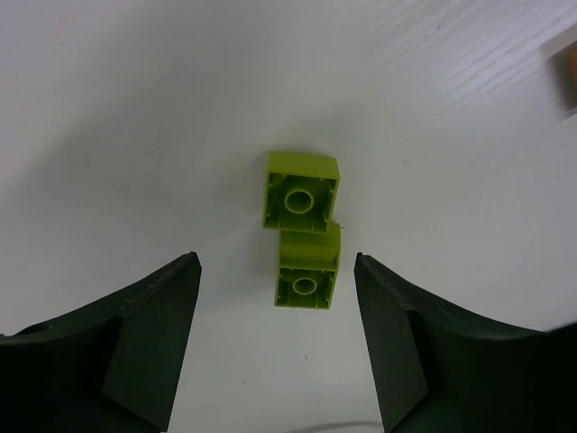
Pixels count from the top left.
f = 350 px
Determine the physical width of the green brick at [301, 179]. around 1.2 inches
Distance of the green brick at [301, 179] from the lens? around 6.1 inches
